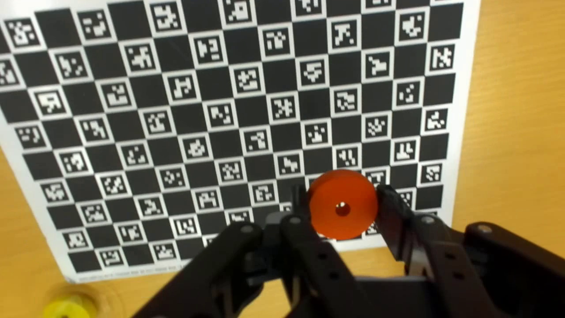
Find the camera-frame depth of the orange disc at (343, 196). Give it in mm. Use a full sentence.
The distance between the lens and the orange disc at (343, 196) is 160 mm.
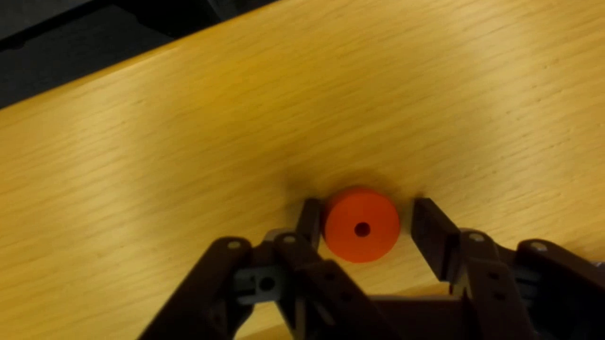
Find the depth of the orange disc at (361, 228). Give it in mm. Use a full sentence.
The distance between the lens and the orange disc at (361, 228) is 164 mm.
